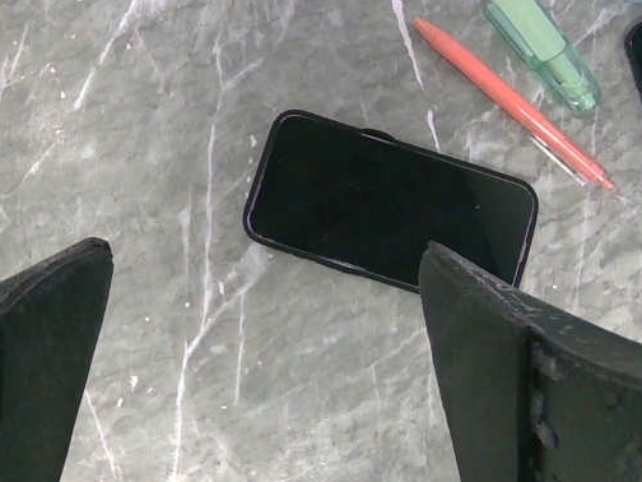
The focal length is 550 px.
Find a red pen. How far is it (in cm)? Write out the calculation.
Position in the image: (548, 138)
Endpoints: (416, 19), (605, 188)
Span in pixels = √((605 - 416)² + (188 - 19)²) = 254 px
Actual span ≈ 14.2 cm
Depth = focal length × actual span / span in pixels = 550 × 14.2 / 254 = 30.7 cm
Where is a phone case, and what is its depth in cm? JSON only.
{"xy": [285, 115], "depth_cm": 29.8}
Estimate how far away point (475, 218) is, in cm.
29.5
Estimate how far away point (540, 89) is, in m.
0.315
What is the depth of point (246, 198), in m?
0.305
